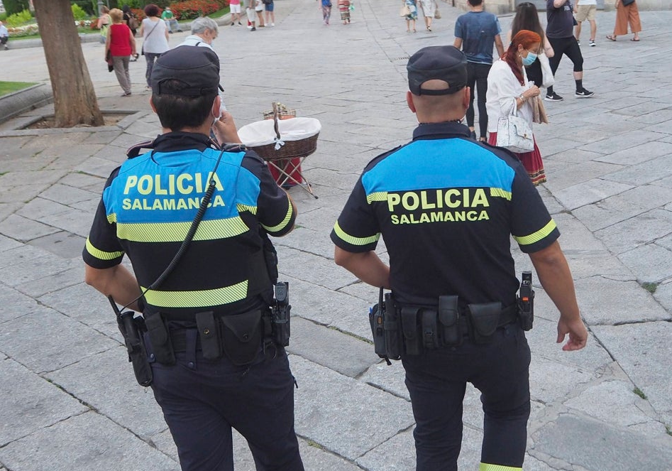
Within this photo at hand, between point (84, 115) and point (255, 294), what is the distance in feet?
31.0

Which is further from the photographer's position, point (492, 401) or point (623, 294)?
point (623, 294)

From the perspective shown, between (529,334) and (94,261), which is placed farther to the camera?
(529,334)

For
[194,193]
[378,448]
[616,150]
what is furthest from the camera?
[616,150]

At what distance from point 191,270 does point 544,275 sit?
1083 millimetres

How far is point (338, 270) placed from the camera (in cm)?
564

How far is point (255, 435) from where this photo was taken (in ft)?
8.44

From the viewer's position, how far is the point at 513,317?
8.50 feet

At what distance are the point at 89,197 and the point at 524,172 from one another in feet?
20.1

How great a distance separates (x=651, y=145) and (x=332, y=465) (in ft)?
19.3

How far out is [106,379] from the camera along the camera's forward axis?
433cm

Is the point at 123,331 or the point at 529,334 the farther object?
the point at 529,334

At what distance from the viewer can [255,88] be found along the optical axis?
13.8 m

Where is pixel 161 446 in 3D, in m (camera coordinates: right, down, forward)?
(-0.77, 0.93, 3.68)

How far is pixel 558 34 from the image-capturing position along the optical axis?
34.8 ft

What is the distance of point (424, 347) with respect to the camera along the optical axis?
257 cm

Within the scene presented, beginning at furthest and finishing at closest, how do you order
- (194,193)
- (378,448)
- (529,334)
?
(529,334), (378,448), (194,193)

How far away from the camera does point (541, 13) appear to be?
22.7 meters

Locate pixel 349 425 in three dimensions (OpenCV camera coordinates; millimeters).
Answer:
(61, 851, 3729)

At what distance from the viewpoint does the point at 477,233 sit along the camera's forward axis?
8.10 ft

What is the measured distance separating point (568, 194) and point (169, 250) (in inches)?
202

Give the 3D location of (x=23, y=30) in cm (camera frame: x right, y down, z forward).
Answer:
(-1131, -741, 2980)

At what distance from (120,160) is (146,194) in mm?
7084
